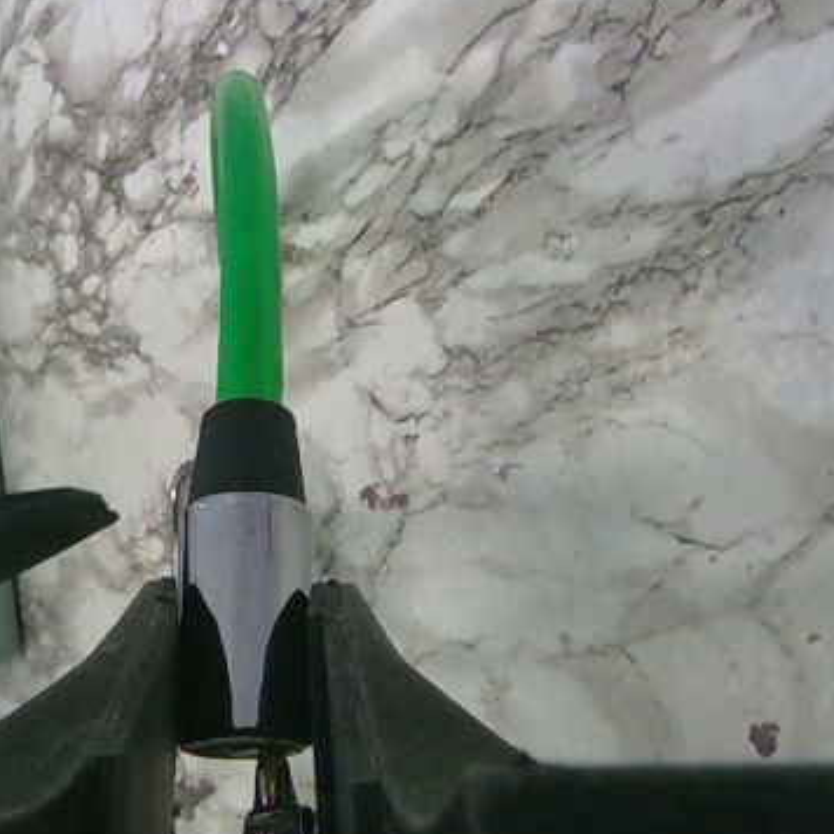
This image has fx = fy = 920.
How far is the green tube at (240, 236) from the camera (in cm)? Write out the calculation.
True size ≈ 1.1 cm
Opposite edges: (218, 237), (277, 235)
Size in the image = √((277 - 218)² + (237 - 235)²) = 59 px
Distance = focal length × true size / size in the image = 920 × 1.1 / 59 = 17.2 cm
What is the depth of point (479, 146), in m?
0.279
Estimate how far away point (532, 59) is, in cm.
26.0
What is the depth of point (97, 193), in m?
0.477
